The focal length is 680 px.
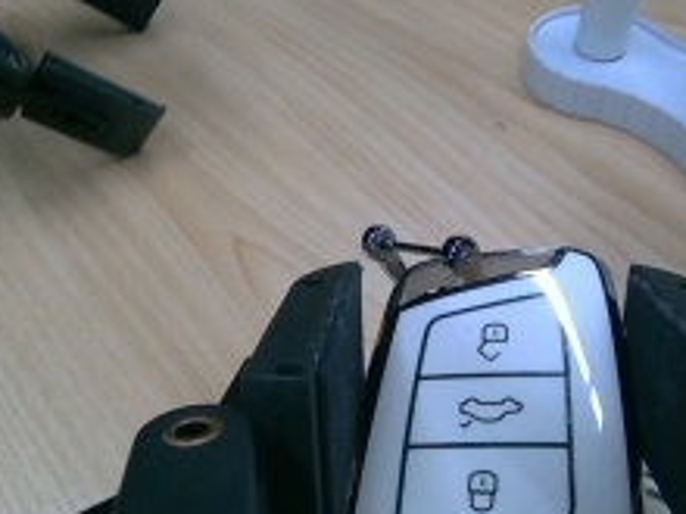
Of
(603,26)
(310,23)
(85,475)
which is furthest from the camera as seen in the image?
(310,23)

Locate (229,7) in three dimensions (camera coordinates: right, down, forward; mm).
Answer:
(-50, -114, 328)

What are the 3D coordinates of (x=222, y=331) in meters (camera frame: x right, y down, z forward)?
(-0.035, 0.022, 0.206)

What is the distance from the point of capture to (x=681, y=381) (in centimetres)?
8.0

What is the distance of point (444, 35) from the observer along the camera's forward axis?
0.300 meters

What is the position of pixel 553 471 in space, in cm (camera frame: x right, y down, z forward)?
(2.7, 2.8, 8.3)

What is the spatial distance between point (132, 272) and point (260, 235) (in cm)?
4.1

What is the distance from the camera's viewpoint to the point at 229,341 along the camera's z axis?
0.667ft

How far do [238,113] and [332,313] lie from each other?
199mm

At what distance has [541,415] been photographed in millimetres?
89

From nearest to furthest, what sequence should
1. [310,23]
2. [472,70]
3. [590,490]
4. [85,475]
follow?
1. [590,490]
2. [85,475]
3. [472,70]
4. [310,23]

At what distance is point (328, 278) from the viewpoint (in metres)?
0.101

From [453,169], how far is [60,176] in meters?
0.140

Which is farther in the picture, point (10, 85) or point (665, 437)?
point (10, 85)

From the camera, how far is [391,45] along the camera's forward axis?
0.979 feet

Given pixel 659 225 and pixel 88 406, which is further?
pixel 659 225

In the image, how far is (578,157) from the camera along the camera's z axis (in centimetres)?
24.2

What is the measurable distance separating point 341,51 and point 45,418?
186mm

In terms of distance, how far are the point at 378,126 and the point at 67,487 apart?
0.161 m

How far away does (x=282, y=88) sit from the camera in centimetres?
28.4

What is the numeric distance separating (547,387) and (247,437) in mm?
43

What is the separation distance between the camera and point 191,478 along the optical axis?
6.5 cm

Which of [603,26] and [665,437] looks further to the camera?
[603,26]
